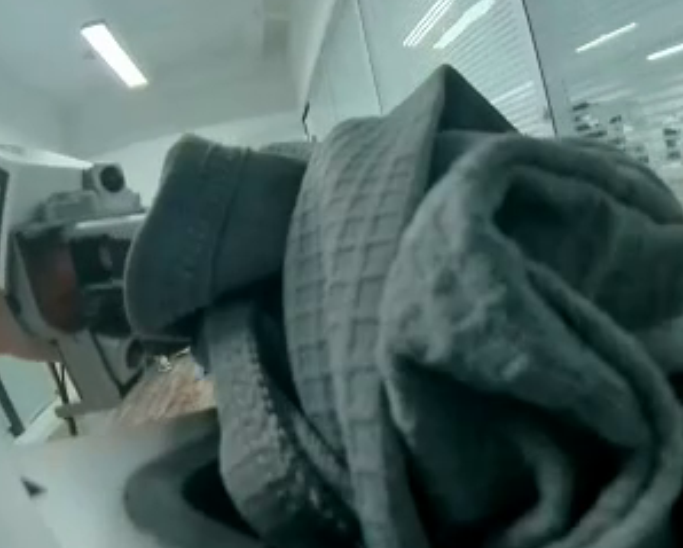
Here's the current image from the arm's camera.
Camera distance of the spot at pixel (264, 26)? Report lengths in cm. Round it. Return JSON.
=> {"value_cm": 345}
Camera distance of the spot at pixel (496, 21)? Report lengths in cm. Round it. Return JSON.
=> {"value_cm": 69}
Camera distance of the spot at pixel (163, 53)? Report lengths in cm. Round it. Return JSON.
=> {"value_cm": 352}
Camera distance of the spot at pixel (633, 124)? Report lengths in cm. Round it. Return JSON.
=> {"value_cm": 46}
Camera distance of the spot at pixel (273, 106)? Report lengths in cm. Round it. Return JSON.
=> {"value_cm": 402}
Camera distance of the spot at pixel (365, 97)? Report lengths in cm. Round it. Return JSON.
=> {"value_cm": 179}
